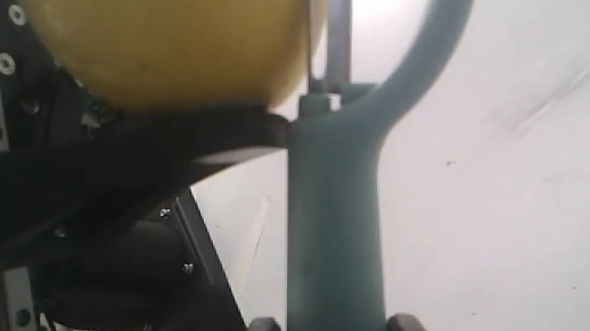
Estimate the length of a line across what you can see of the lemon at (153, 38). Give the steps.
Real size ≈ 5.0 cm
Opposite edges: (39, 38), (320, 38)
Apparent size = 320 - 39 = 281 px
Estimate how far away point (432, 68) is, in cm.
10.7
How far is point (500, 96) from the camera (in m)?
0.292
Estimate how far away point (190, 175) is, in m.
0.115
